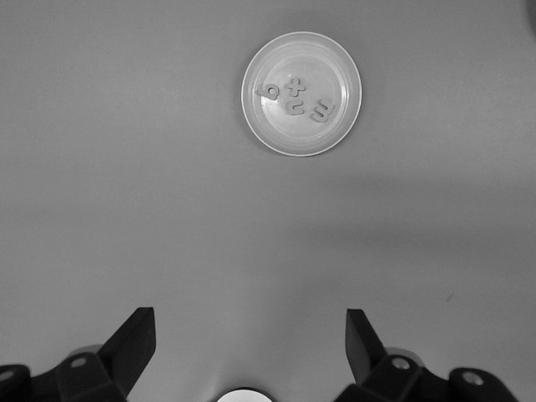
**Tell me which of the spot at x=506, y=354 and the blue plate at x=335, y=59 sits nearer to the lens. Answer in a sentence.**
Pretty sure it's the blue plate at x=335, y=59.

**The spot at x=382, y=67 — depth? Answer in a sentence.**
The depth is 54.5 centimetres.

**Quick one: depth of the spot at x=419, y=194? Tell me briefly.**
58.9 centimetres or so.

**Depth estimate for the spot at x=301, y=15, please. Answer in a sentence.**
It's roughly 53.2 centimetres from the lens.

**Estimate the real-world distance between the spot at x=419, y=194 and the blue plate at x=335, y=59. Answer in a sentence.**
My estimate is 27.9 centimetres.

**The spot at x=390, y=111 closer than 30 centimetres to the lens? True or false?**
False

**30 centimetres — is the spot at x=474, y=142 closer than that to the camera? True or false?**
False

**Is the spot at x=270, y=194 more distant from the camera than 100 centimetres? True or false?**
False

